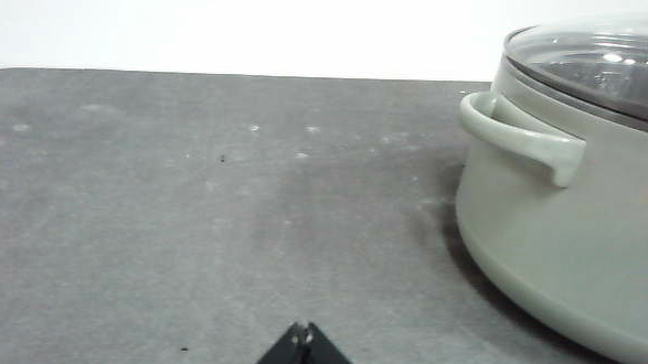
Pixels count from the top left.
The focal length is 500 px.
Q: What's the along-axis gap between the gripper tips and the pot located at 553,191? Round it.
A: 13 cm
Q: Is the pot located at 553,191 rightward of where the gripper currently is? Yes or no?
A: yes
